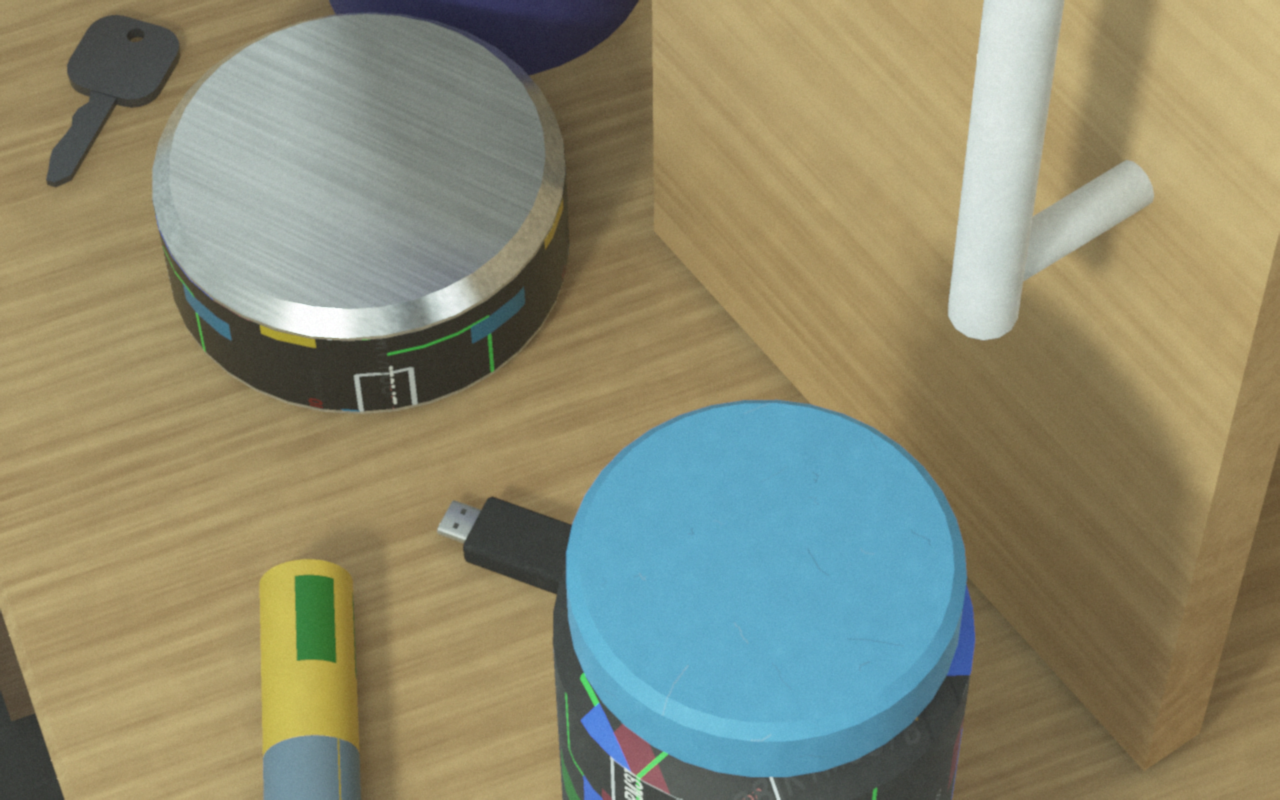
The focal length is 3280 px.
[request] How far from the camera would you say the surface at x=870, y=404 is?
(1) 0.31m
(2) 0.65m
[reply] 2
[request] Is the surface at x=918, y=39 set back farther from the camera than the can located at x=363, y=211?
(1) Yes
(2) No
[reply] 2
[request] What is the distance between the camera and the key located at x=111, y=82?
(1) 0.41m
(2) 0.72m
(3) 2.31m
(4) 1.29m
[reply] 2
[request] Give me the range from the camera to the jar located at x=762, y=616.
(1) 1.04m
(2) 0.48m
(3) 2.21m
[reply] 2
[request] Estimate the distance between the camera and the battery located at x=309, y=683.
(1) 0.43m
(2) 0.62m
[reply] 2
